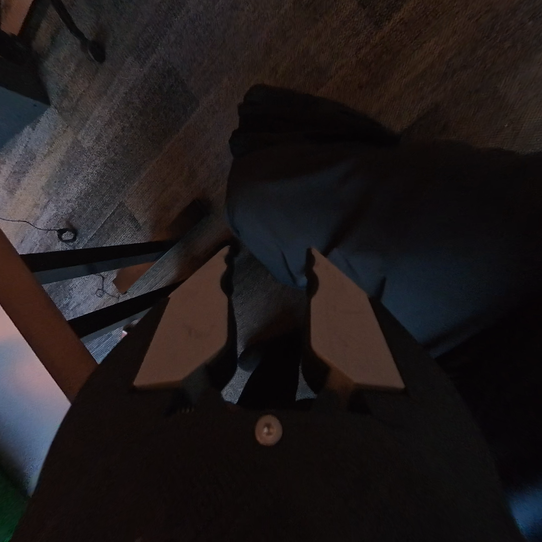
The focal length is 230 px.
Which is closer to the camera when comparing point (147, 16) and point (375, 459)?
point (375, 459)

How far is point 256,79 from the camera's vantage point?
0.719 metres

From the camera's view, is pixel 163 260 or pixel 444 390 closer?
pixel 444 390

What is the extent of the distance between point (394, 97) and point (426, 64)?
0.096 metres

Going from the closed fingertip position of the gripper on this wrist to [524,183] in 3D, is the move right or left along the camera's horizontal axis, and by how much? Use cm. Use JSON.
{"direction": "right", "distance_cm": 19.8}

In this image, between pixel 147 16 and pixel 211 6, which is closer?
pixel 211 6

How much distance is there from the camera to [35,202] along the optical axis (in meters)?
1.064

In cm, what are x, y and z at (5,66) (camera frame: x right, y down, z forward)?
(-98.1, -75.7, 84.1)

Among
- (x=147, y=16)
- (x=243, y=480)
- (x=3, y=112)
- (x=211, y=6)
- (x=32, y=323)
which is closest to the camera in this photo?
(x=243, y=480)

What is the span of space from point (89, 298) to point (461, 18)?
5.326 ft

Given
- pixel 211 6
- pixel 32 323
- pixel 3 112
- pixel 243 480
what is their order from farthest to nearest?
1. pixel 3 112
2. pixel 211 6
3. pixel 32 323
4. pixel 243 480

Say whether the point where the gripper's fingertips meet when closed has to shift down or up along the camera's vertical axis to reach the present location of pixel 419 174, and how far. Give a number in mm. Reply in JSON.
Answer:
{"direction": "up", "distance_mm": 70}

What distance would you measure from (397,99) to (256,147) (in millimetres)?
539

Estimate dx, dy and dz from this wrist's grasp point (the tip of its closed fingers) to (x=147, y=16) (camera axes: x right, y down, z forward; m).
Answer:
(-0.418, -0.847, 0.617)

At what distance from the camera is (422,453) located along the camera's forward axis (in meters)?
0.048

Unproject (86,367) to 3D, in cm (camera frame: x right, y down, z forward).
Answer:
(-16.3, 8.5, 20.0)

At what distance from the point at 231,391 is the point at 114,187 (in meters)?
0.979

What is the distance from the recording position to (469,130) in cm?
60.6

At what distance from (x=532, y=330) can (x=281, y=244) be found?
22.5 centimetres

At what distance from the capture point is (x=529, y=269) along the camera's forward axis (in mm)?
172

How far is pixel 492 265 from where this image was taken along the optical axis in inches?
7.07

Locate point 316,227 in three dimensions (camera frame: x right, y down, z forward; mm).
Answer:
(47, -45, 233)

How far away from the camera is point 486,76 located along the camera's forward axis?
0.576 m

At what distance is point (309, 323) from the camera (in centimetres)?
8.0

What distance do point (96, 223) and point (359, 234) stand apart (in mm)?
1165

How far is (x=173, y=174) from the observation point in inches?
33.86

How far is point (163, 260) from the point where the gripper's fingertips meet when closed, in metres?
0.911
